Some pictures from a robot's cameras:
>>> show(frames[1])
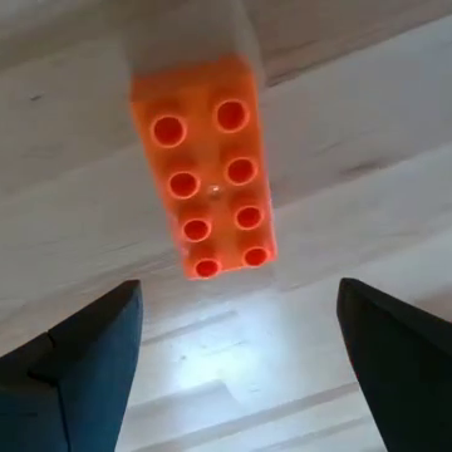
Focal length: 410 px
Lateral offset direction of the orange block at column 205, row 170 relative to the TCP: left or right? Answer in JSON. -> {"answer": "left"}
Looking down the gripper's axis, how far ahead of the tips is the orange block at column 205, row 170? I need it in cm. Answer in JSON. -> {"answer_cm": 1.6}
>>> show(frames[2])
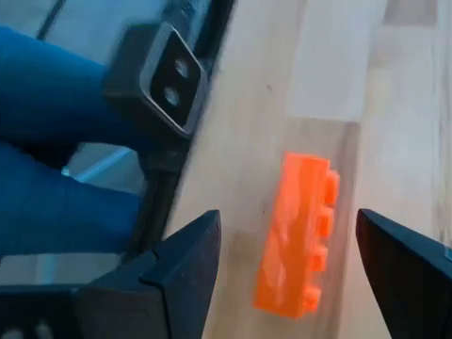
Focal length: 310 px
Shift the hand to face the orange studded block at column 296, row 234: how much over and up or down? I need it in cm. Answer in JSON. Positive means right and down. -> {"right_cm": 0.3, "down_cm": 1.0}
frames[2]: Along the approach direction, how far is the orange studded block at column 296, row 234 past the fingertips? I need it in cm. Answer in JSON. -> {"answer_cm": 0.8}
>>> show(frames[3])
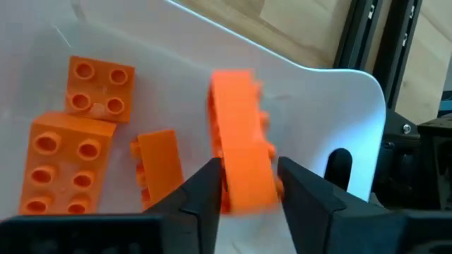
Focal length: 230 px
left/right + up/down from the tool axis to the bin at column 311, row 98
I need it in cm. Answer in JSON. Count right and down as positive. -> {"right_cm": 4.9, "down_cm": -1.7}
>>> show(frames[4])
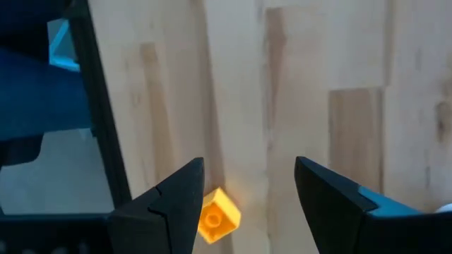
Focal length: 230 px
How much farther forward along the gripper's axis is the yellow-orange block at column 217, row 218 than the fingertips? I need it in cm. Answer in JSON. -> {"answer_cm": 5.6}
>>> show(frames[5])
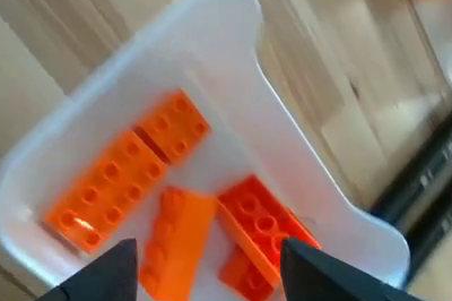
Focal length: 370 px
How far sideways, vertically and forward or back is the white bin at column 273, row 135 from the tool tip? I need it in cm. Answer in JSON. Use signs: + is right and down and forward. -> {"right_cm": 5.2, "down_cm": -0.6, "forward_cm": 14.3}
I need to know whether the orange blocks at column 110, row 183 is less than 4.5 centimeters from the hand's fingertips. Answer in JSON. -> {"answer": false}
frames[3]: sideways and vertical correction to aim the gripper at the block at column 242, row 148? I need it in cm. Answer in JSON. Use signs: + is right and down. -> {"right_cm": -0.5, "down_cm": -1.4}
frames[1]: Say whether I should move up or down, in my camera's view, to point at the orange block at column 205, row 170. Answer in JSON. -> {"answer": "up"}
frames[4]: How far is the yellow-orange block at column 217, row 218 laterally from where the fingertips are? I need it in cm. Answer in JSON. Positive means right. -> {"right_cm": -2.1}
